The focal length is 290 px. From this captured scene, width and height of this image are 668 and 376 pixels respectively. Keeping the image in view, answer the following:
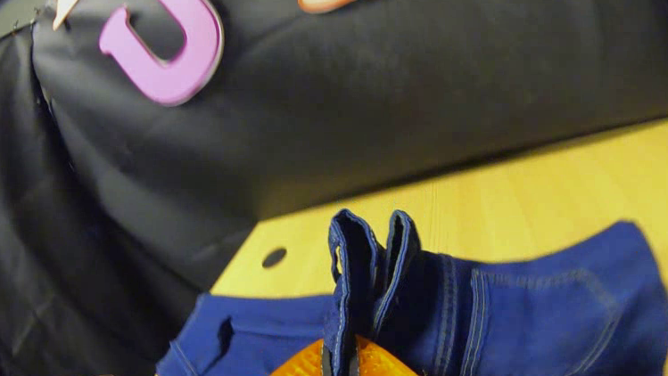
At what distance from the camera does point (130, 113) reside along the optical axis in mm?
464

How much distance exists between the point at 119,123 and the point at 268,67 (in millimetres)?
342

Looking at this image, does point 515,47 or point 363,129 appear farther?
point 363,129

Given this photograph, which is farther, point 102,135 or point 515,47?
point 102,135

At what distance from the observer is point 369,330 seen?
12.6 centimetres

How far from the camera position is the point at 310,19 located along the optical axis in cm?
34.8

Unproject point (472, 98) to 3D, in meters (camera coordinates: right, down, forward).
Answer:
(0.196, -0.155, 0.377)

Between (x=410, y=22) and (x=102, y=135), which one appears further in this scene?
(x=102, y=135)

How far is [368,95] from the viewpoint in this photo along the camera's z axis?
1.350ft

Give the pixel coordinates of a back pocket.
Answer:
(542, 316)

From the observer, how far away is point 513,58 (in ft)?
1.05

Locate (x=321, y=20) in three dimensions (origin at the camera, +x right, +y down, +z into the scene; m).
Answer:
(-0.015, -0.268, 0.349)

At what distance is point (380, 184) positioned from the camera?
512mm

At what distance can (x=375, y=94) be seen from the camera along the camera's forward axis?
1.343 ft

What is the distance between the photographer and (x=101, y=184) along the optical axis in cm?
50.2

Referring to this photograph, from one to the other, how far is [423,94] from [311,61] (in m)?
0.17

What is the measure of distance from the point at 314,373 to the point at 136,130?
60.1 centimetres

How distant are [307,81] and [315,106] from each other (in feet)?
0.15
